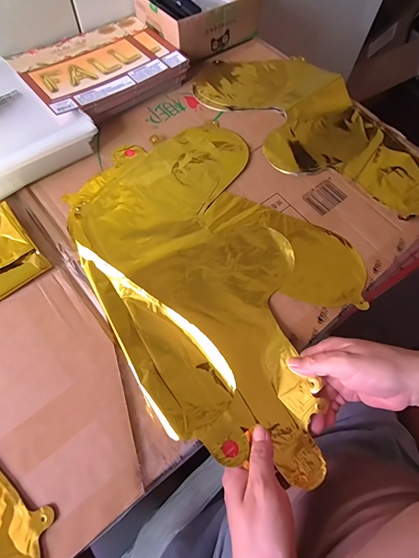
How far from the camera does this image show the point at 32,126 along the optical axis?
1.465ft

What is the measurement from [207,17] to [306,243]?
1.350 ft

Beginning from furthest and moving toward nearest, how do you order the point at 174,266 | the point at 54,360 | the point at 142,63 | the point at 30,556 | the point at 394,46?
the point at 394,46
the point at 142,63
the point at 174,266
the point at 54,360
the point at 30,556

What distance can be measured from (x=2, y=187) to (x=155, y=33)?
1.210 feet

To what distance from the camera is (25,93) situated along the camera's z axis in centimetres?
46.8

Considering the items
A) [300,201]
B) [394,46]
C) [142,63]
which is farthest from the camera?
[394,46]

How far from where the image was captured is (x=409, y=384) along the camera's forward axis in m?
0.274

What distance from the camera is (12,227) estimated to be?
0.388 m

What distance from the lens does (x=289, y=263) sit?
399mm

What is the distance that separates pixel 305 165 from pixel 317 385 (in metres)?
0.309

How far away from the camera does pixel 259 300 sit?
0.376 metres

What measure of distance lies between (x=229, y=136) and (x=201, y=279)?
24.2 centimetres

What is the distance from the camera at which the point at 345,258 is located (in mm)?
412

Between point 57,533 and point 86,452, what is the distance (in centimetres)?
6.3

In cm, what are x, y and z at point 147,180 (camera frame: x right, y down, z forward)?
(-8.6, -13.6, 44.4)

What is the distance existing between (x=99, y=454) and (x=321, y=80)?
62.3 cm

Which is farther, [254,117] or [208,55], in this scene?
[208,55]

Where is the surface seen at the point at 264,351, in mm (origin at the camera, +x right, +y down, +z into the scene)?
(60, 80, 352)

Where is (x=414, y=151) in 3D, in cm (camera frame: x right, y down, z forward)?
(32.0, -20.0, 50.1)

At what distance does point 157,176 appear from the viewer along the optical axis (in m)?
0.449

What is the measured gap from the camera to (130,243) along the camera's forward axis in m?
0.391

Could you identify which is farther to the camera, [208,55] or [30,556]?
[208,55]

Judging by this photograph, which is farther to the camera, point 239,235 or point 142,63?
point 142,63
